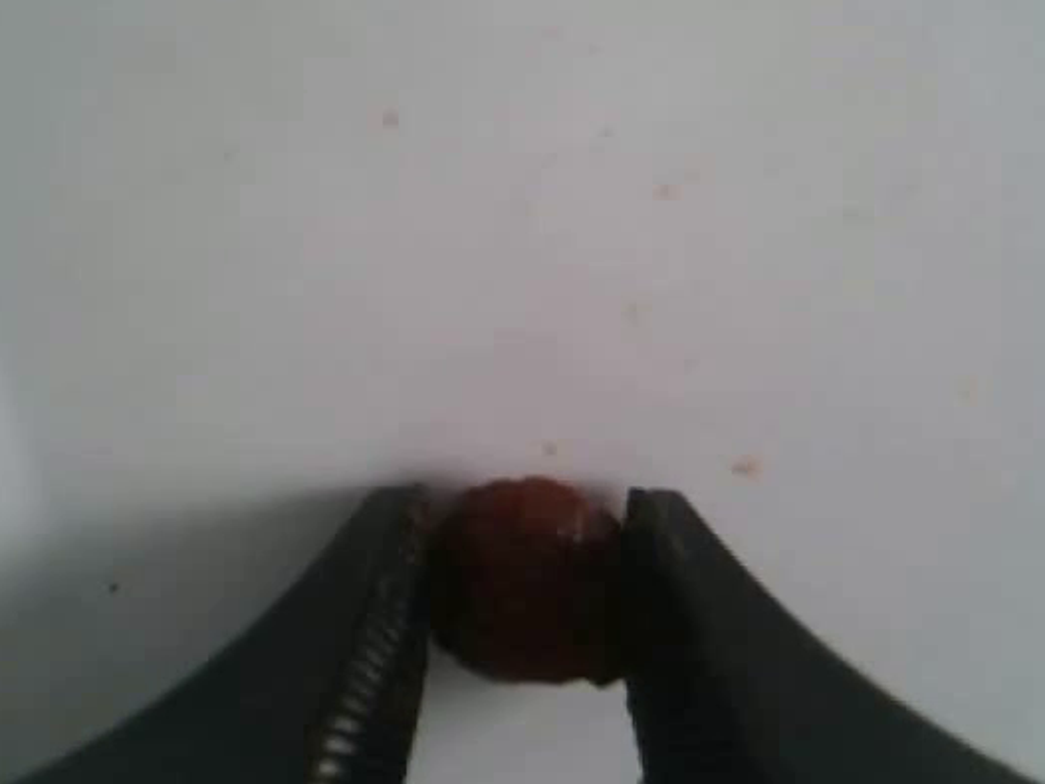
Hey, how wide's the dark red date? ~2.1 centimeters.
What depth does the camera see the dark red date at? ~10.5 centimeters.
